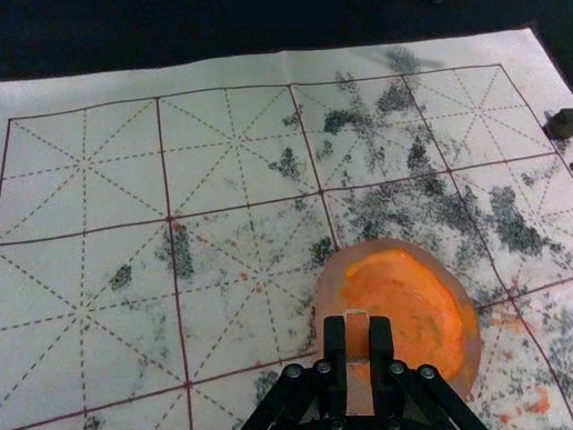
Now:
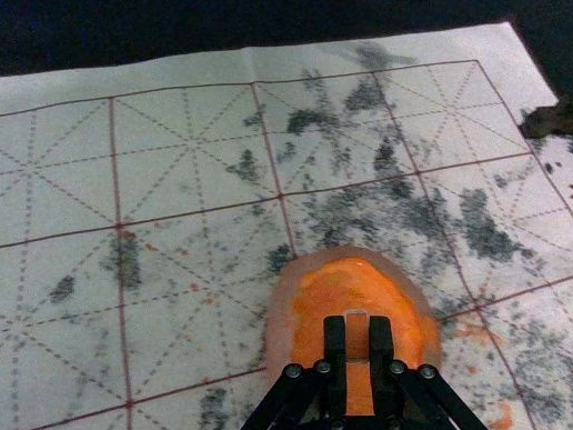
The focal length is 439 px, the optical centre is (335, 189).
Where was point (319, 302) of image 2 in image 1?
[363, 291]
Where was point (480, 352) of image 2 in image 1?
[515, 340]
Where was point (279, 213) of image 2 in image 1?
[320, 208]
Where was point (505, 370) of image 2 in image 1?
[540, 356]
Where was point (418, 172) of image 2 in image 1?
[449, 170]
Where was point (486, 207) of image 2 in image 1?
[515, 203]
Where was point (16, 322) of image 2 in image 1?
[80, 307]
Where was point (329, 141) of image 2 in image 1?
[364, 140]
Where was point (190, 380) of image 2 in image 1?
[243, 363]
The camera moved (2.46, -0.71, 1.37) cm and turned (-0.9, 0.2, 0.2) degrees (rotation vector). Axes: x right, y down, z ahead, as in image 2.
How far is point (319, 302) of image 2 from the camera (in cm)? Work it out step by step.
Same point in image 1: (363, 291)
Lens distortion: small
With the camera's turn undone = (363, 291) rotated by (0.9, -0.2, -0.2) degrees = (362, 284)
Shift in x = 362 - 319 = 43 px
Pixels from centre = 362 - 335 = 27 px
Depth = (focal length * move right - pixels from centre * move ahead) / shift = (439 * 2.46 - 27 * 1.37) / 43 = (1079.94 - 36.99) / 43 = 1042.95 / 43 = 24.3 cm
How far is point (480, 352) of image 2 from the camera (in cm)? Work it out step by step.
Same point in image 1: (515, 340)
Lens distortion: small
With the camera's turn undone = (515, 340) rotated by (0.9, -0.2, -0.2) degrees = (513, 332)
Shift in x = 513 - 480 = 33 px
Pixels from centre = 513 - 335 = 178 px
Depth = (focal length * move right - pixels from centre * move ahead) / shift = (439 * 2.46 - 178 * 1.37) / 33 = (1079.94 - 243.86) / 33 = 836.08 / 33 = 25.3 cm
